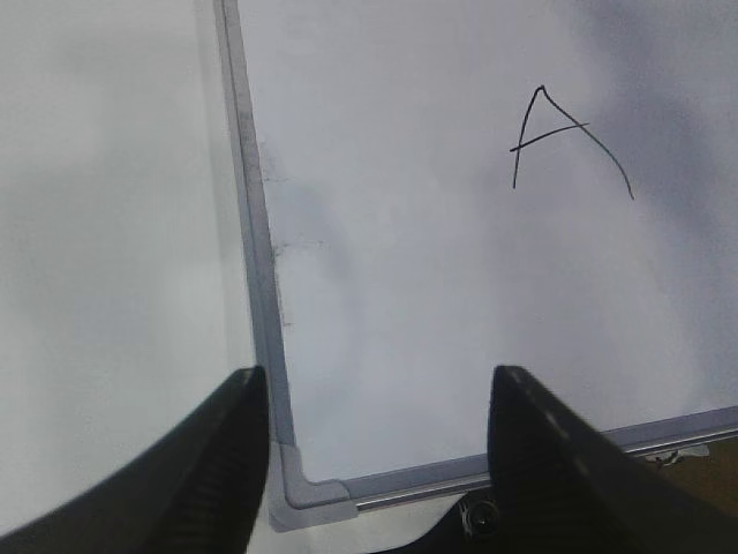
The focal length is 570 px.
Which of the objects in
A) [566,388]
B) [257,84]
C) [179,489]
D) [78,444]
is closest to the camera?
[179,489]

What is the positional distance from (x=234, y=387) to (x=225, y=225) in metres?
0.280

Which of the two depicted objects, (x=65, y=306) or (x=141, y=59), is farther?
(x=141, y=59)

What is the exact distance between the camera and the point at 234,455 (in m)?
0.094

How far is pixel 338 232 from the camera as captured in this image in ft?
1.249

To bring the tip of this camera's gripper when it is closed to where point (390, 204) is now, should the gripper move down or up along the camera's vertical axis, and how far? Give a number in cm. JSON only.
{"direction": "up", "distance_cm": 7.2}

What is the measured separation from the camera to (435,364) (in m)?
0.356

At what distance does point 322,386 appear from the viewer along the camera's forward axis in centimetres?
34.2

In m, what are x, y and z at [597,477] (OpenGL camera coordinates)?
(0.031, -0.030, -0.077)

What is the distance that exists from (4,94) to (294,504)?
329 mm

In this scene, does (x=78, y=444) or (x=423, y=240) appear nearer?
(x=78, y=444)

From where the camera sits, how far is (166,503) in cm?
7.0

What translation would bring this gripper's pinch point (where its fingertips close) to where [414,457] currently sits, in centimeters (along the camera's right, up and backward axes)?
(2.4, -8.2, -21.4)

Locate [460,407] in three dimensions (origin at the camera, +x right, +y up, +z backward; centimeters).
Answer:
(5.6, -9.2, -34.8)

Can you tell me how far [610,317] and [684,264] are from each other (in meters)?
0.075

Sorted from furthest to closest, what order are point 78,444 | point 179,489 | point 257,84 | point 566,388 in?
1. point 257,84
2. point 566,388
3. point 78,444
4. point 179,489

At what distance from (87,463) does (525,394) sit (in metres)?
0.290

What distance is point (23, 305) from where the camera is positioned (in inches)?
13.28

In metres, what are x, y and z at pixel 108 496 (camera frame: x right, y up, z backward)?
(-0.033, -0.030, -0.072)

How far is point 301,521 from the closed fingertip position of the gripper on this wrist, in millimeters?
225

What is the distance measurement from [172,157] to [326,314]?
151 mm

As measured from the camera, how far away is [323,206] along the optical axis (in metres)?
0.386

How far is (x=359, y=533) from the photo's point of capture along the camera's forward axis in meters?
0.317

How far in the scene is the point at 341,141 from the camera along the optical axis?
0.407 m

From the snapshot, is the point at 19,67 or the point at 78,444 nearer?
the point at 78,444

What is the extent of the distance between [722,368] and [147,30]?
46.7 centimetres

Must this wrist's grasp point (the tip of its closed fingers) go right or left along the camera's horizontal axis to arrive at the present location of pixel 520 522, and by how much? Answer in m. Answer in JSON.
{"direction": "right", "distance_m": 0.024}
